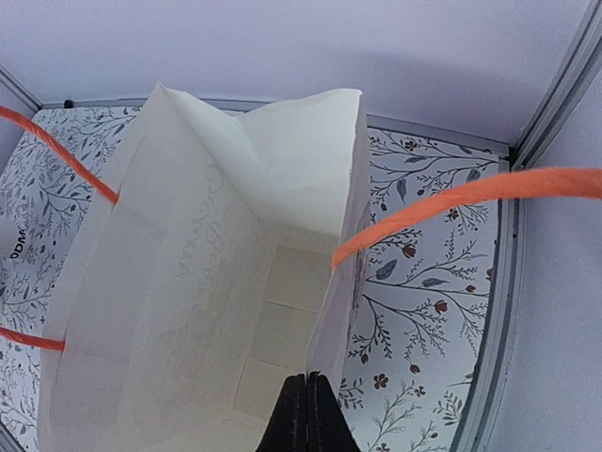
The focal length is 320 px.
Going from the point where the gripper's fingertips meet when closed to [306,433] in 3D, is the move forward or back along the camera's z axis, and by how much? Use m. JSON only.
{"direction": "back", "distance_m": 0.028}

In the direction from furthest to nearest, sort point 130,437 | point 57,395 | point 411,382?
point 411,382
point 130,437
point 57,395

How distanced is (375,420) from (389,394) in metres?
0.033

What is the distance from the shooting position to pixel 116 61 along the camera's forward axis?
46.0 cm

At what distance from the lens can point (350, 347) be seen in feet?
1.077

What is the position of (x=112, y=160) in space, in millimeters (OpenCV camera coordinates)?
(-89, -30, 130)

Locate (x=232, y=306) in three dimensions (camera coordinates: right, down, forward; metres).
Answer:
(-0.063, 0.074, 0.278)

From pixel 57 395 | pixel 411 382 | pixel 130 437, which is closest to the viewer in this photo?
pixel 57 395

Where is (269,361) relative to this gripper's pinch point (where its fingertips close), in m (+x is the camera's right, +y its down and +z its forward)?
(-0.037, 0.094, 0.228)

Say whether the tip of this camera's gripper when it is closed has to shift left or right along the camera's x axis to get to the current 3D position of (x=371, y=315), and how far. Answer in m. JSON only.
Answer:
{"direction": "right", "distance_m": 0.074}

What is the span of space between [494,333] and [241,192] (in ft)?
1.015

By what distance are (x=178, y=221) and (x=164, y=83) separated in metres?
0.434

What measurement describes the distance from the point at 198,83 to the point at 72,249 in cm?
44.7

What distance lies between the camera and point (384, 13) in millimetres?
282

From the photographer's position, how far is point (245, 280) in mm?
297

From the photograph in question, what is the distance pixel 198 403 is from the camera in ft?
0.742

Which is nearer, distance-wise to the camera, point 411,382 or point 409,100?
point 411,382

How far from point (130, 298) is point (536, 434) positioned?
0.341m

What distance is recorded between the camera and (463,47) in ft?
0.936

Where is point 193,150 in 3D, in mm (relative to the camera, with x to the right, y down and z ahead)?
(-67, -45, 185)

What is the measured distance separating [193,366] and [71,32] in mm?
583

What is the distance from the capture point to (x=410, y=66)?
0.339m

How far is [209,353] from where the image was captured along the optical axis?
0.791 feet

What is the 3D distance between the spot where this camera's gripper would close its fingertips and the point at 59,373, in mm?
111

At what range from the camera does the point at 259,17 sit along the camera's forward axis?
0.330 m

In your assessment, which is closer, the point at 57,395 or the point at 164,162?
the point at 57,395

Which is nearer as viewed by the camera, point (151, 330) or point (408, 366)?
point (151, 330)
